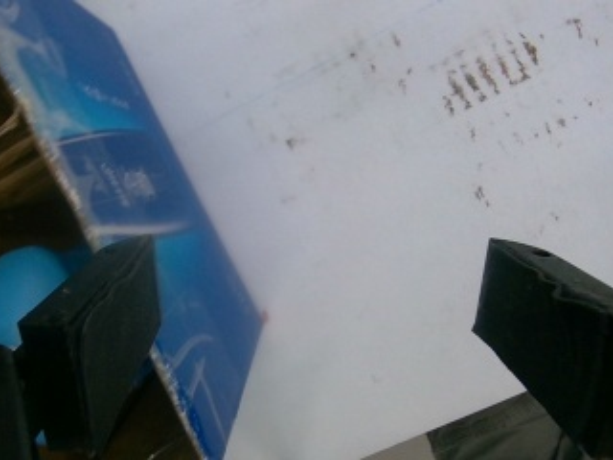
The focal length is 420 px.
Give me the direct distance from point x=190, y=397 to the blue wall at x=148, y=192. About 108 millimeters.
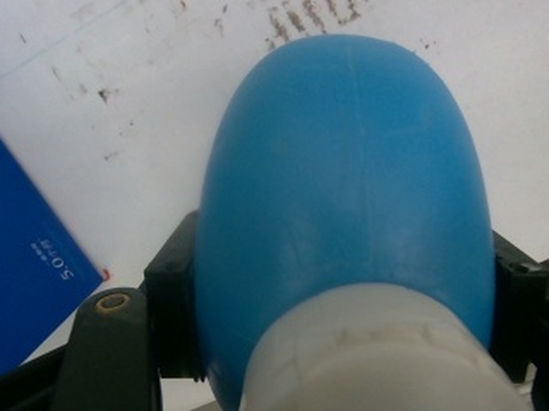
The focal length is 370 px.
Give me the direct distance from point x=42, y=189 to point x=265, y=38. About 191 millimeters.
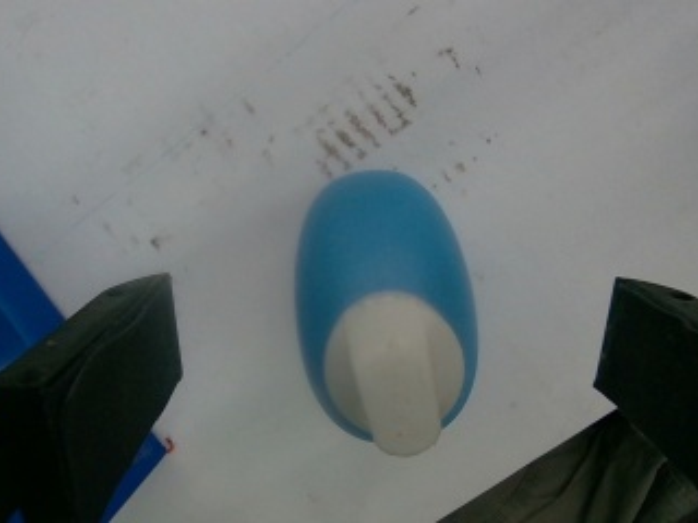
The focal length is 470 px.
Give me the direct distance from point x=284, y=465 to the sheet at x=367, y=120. About 228 millimeters.
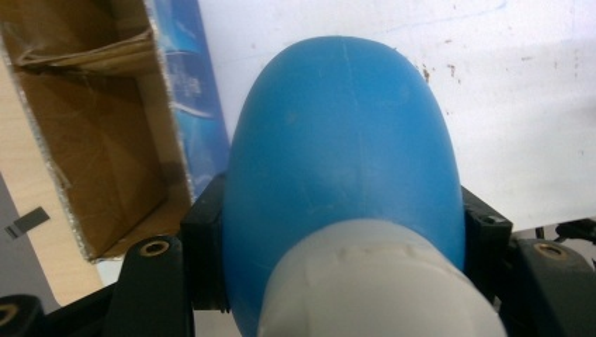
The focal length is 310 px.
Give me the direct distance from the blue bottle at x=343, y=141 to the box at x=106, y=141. About 289 millimeters.
